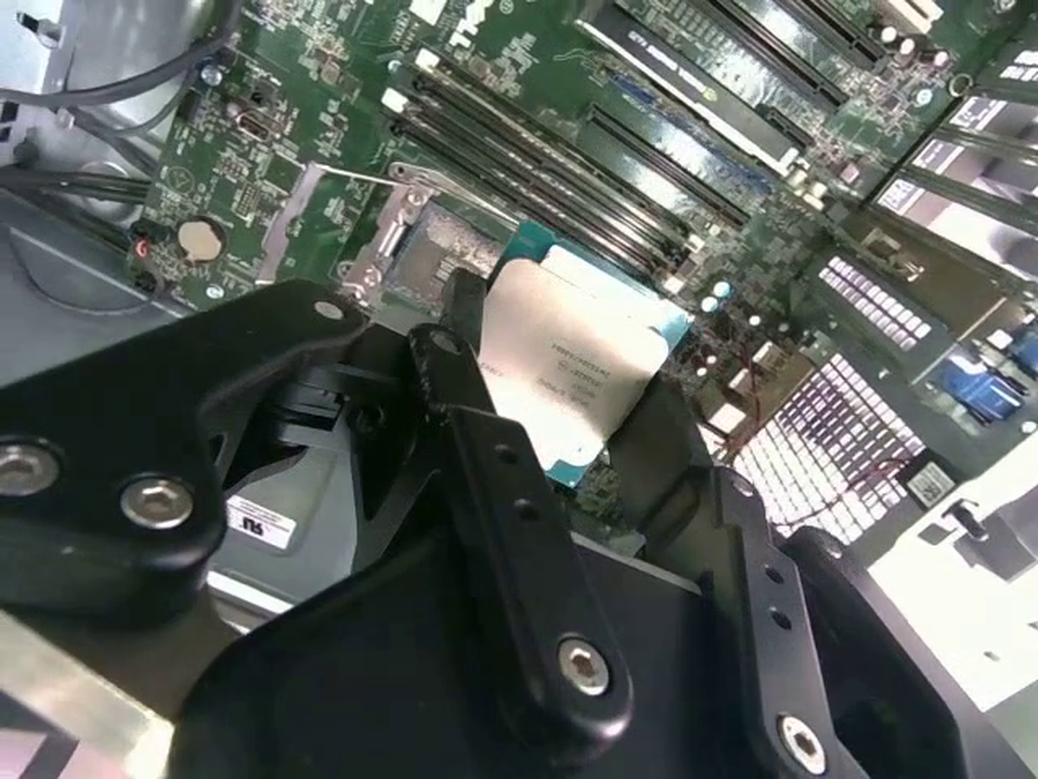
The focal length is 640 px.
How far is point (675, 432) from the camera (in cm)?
13.2
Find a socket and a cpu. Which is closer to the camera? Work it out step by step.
Socket: at (435, 247), depth ≈ 31.0 cm
Cpu: at (576, 365), depth ≈ 14.4 cm
Depths: 14.4 < 31.0
Answer: cpu
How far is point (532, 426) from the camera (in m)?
0.150
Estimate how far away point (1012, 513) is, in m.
0.262
